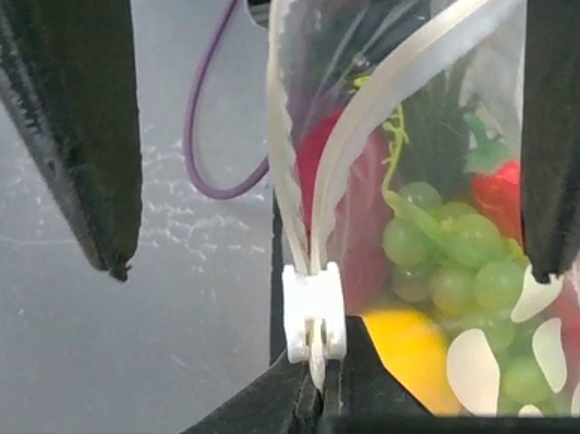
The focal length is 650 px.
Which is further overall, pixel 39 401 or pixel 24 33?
pixel 39 401

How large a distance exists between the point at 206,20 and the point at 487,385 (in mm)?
439

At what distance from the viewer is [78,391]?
53.6cm

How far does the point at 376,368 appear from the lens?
10.3 centimetres

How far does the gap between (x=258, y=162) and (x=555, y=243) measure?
412mm

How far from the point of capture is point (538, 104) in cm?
10.3

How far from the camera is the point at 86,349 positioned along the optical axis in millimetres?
541

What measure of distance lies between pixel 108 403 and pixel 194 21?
318mm

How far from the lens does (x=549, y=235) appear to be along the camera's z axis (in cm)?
9.9

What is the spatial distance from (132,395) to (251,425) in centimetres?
45.9

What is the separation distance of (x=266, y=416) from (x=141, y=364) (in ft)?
1.48

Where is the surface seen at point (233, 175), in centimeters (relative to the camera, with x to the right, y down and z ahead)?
(-4.2, -3.1, 51.1)

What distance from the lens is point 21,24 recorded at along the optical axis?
81 millimetres

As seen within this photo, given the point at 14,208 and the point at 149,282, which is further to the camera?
the point at 14,208

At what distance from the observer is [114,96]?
0.11 meters

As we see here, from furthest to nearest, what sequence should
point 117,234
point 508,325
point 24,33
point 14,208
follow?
point 14,208 > point 508,325 > point 117,234 > point 24,33

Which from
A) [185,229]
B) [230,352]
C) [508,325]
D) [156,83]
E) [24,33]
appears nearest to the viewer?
[24,33]

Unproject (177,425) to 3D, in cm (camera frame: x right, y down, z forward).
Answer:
(-8.3, 15.6, 48.9)

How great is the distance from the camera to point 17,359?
57.1cm

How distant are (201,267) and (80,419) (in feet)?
0.52

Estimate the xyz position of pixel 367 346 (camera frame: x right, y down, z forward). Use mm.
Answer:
(14, 24, 116)

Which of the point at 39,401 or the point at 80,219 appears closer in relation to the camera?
the point at 80,219

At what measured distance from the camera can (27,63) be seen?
8.4 centimetres
